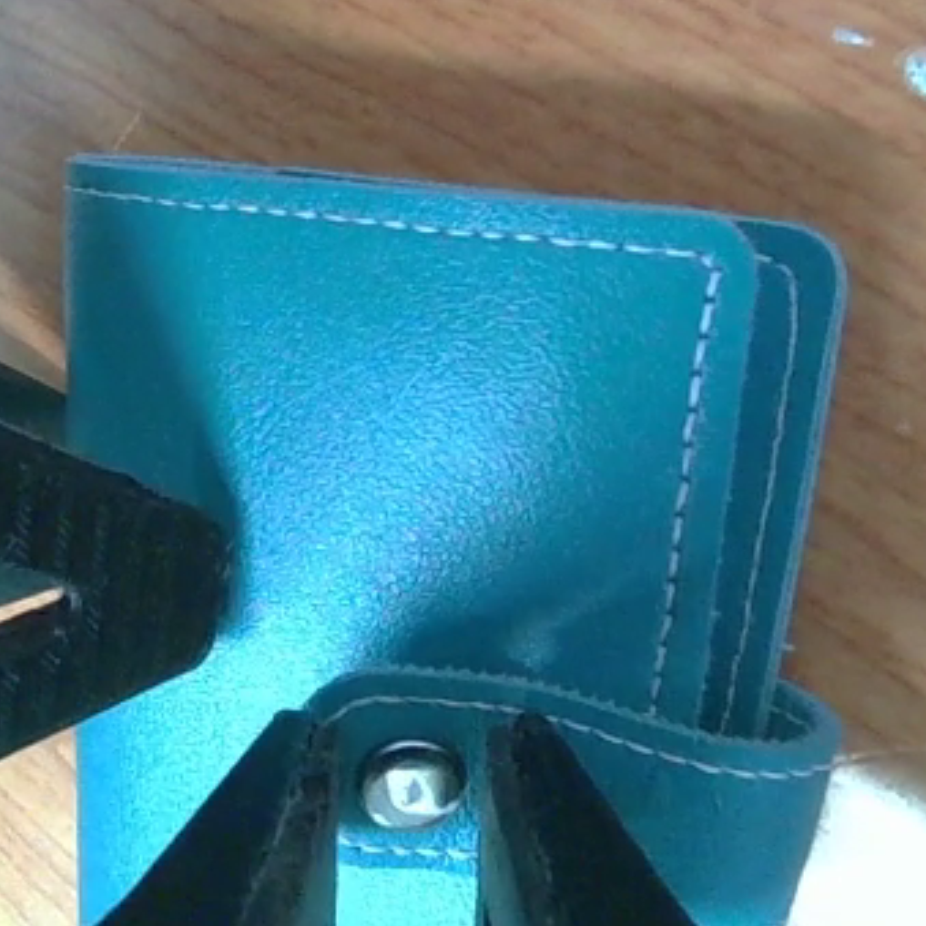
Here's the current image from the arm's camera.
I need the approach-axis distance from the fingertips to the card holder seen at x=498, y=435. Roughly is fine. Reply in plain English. Looking down the gripper's axis, the fingertips are behind the card holder seen at x=498, y=435 by 1 cm.
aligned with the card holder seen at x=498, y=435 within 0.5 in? No
